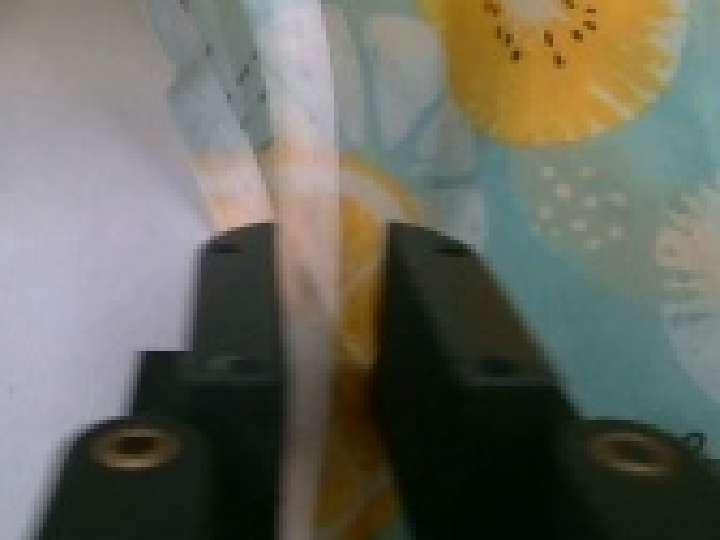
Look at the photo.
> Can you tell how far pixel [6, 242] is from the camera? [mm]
138
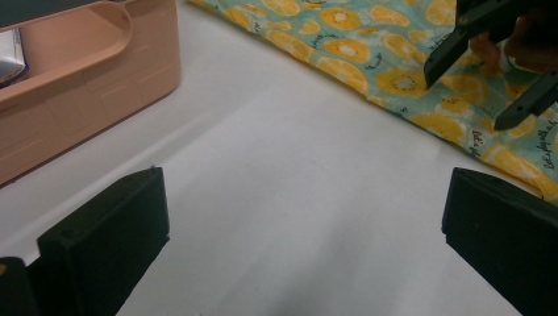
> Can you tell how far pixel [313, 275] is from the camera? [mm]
142
